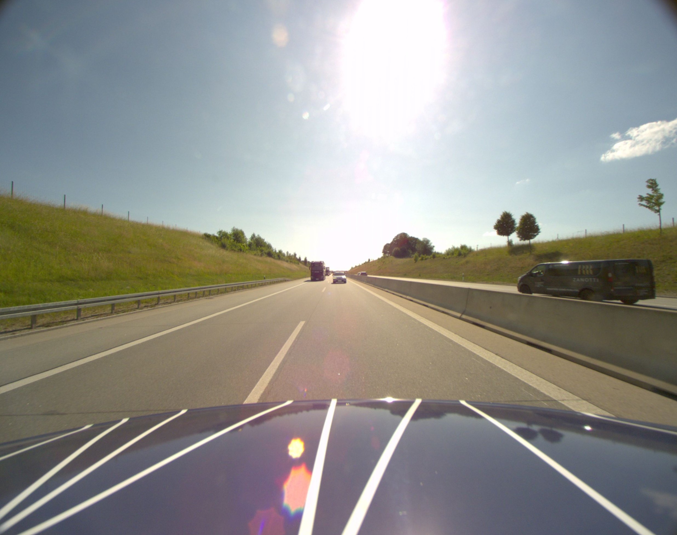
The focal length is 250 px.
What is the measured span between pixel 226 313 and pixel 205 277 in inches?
579

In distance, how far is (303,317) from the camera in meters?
9.18

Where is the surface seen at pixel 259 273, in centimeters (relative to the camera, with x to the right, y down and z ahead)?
(-1328, 102, 4147)

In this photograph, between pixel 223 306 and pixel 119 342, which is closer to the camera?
pixel 119 342

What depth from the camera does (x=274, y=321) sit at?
28.3 ft

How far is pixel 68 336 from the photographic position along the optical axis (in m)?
7.17

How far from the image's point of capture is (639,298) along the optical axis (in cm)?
907

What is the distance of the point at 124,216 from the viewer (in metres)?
28.8

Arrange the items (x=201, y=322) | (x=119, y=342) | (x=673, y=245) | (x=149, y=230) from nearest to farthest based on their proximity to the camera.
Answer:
(x=119, y=342), (x=201, y=322), (x=673, y=245), (x=149, y=230)

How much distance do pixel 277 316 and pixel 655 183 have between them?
3286cm

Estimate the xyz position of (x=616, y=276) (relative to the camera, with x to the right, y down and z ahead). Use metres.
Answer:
(10.79, 0.36, 9.87)

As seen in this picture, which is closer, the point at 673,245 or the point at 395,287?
the point at 395,287

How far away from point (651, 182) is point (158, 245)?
46044 millimetres

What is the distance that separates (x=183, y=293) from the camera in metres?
14.7

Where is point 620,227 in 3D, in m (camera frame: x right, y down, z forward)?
(30.66, -4.29, 27.88)

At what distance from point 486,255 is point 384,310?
39.9 metres

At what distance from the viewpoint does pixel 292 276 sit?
197ft

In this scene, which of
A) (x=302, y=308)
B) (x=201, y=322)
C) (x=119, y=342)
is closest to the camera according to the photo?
(x=119, y=342)

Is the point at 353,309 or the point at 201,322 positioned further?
the point at 353,309

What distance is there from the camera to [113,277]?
14.2 metres

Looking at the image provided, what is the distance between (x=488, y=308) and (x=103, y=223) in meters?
29.4

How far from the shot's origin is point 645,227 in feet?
81.6

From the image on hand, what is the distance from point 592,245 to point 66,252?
1731 inches
